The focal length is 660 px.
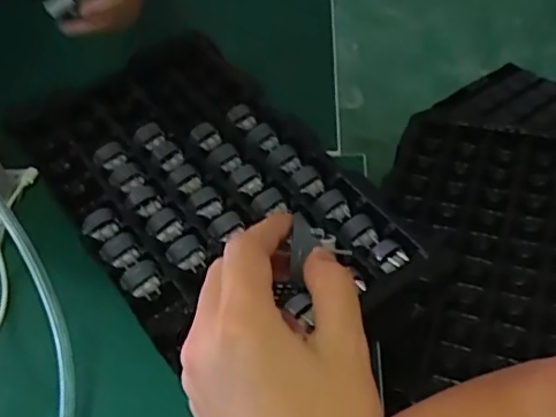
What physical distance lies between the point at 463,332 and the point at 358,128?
114.9 centimetres

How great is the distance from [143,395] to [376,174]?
1.182m

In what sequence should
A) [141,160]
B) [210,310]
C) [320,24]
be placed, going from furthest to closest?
[320,24] → [141,160] → [210,310]

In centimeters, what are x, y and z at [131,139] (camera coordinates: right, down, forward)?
(-12.5, -5.9, 57.0)

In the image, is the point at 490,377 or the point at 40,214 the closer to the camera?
the point at 490,377

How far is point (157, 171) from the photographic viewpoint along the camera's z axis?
0.543 meters

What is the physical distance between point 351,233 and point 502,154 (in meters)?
0.278

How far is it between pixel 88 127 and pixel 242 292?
1.280ft

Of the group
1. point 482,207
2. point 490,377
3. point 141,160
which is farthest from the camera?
point 482,207

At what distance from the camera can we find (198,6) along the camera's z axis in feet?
2.636

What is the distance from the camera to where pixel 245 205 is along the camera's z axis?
504 mm

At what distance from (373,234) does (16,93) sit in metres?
0.569

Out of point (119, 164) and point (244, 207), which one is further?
point (119, 164)

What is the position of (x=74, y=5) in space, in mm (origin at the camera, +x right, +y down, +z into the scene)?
(-158, -158, 519)

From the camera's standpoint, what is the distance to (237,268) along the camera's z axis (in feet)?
0.873

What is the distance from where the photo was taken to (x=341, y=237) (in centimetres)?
47.9

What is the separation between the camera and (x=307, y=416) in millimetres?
247

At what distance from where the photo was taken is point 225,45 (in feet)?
2.713

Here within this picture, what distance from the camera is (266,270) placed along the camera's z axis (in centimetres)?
27.2

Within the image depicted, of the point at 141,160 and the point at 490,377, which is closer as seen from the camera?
the point at 490,377

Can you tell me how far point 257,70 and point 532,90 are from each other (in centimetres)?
34.4

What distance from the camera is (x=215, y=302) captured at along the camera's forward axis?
264 mm

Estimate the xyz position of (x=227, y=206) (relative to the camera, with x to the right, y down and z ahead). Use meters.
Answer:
(-0.039, -0.001, 0.510)
